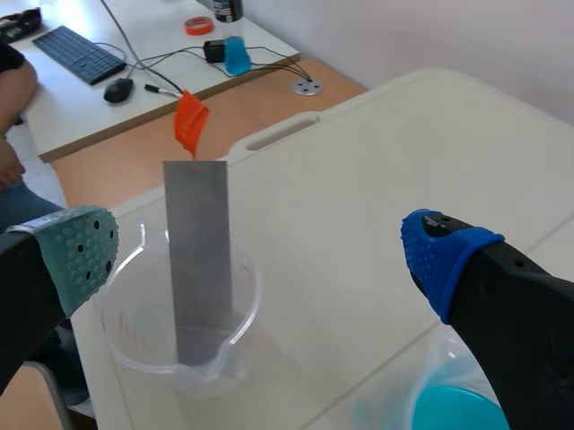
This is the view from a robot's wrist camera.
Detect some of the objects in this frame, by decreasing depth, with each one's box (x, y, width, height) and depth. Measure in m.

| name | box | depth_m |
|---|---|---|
| orange tape roll | [184, 17, 30, 19] | 1.078 |
| black computer keyboard | [33, 26, 93, 59] | 0.965 |
| black power adapter | [203, 39, 22, 25] | 0.922 |
| black computer mouse | [103, 78, 31, 25] | 0.854 |
| clear plastic beaker | [351, 327, 158, 103] | 0.241 |
| gray metal plate | [164, 161, 68, 205] | 0.220 |

